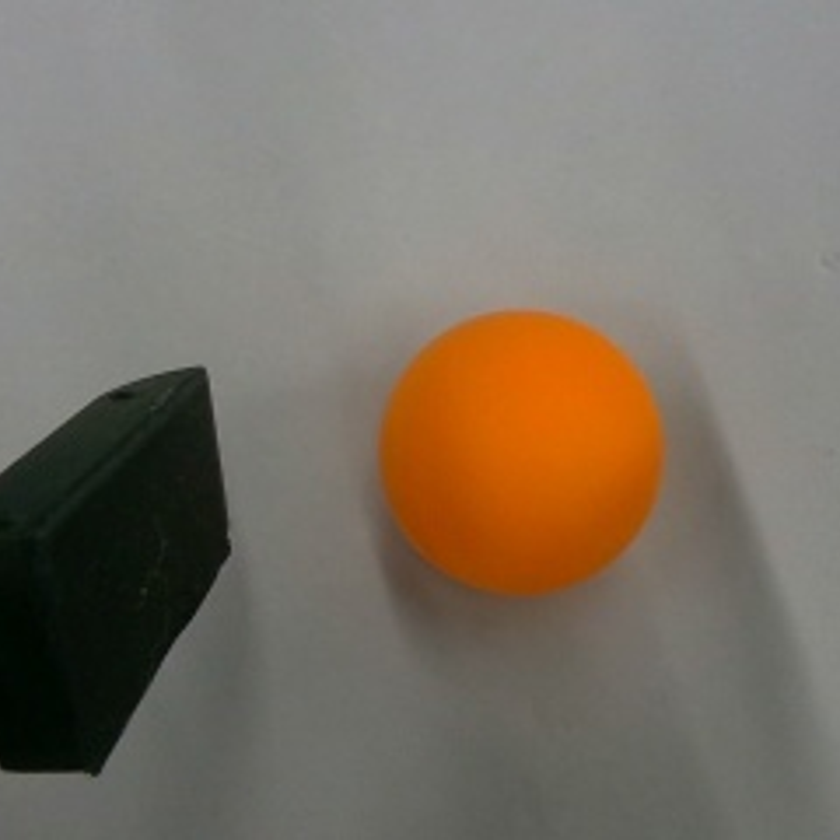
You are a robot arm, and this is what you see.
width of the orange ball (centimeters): 3.7
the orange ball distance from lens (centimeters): 9.3
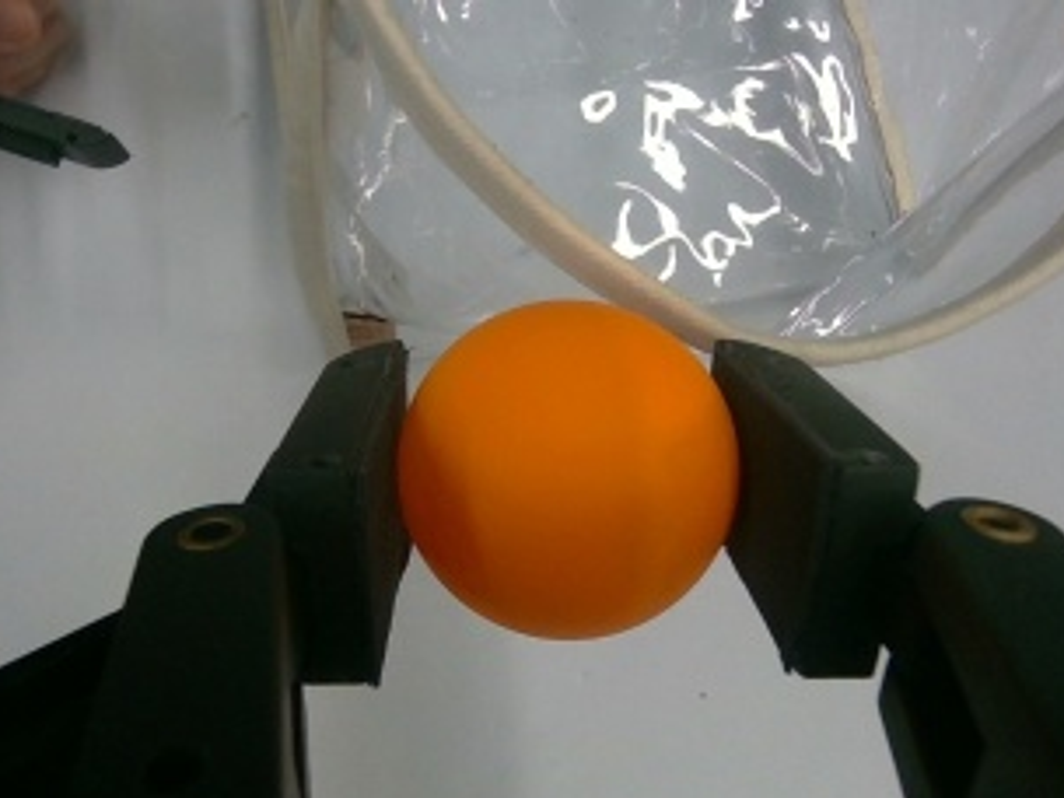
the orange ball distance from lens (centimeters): 8.8
